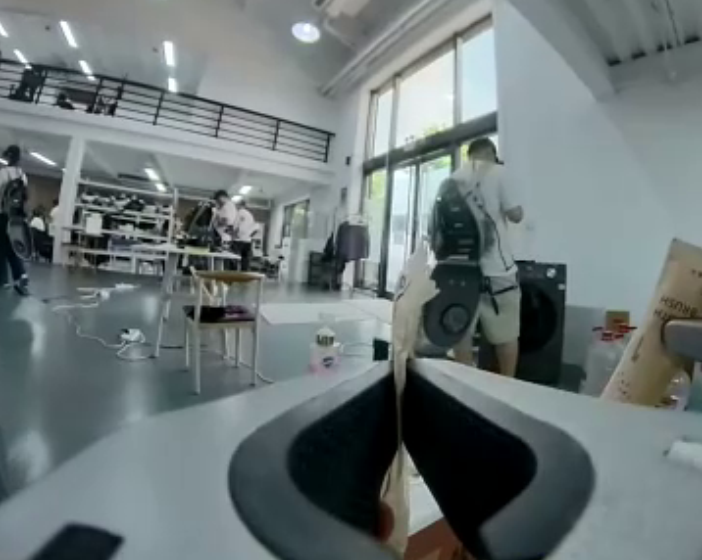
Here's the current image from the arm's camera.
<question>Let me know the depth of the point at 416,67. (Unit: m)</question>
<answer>About 4.072 m.</answer>
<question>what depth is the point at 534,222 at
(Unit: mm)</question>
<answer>About 2400 mm.</answer>
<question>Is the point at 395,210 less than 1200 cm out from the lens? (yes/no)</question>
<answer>Yes.</answer>
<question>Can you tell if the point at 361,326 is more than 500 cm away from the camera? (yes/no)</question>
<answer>No.</answer>
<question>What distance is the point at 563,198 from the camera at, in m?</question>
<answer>About 2.131 m.</answer>
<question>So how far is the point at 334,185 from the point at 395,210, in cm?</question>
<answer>About 182.4 cm.</answer>
